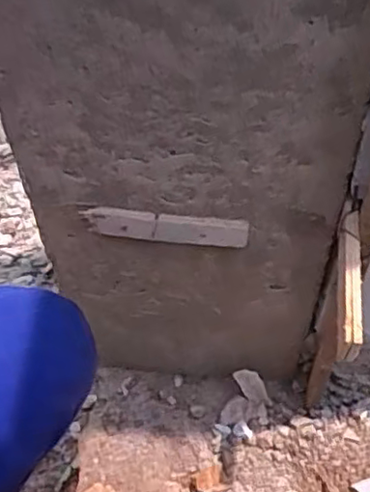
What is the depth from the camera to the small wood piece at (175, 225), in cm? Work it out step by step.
Edges: (81, 218), (250, 234)
Physical span across the line of sight ≈ 16.8 cm
Span in pixels = √((250 - 81)² + (234 - 218)²) = 170 px
Focal length ≈ 620 px
Depth = focal length × physical span / span in pixels = 620 × 16.8 / 170 = 61.3 cm
